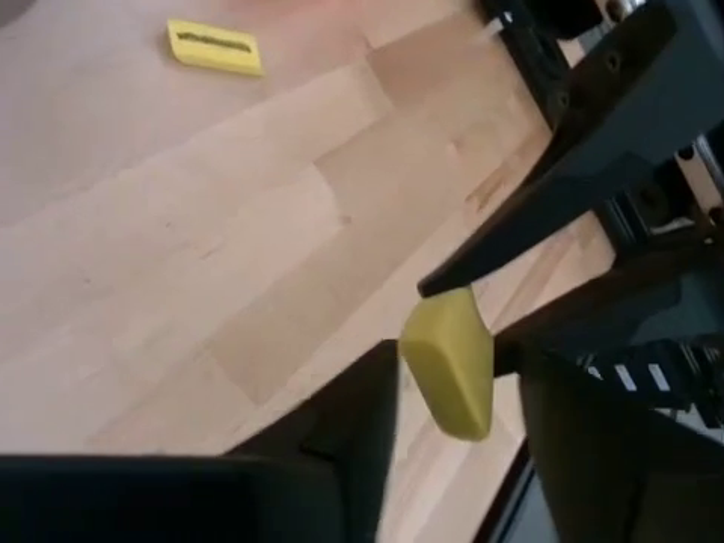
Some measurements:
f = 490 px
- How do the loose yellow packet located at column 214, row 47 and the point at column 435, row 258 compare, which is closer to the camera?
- the loose yellow packet located at column 214, row 47
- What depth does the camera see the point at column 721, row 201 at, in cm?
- 11.6 centimeters
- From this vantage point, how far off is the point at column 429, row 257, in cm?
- 38.1 centimeters
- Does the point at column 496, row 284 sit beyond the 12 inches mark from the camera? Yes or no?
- yes
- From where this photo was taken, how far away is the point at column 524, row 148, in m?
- 0.497 meters
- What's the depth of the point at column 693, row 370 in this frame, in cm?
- 59.5 centimeters
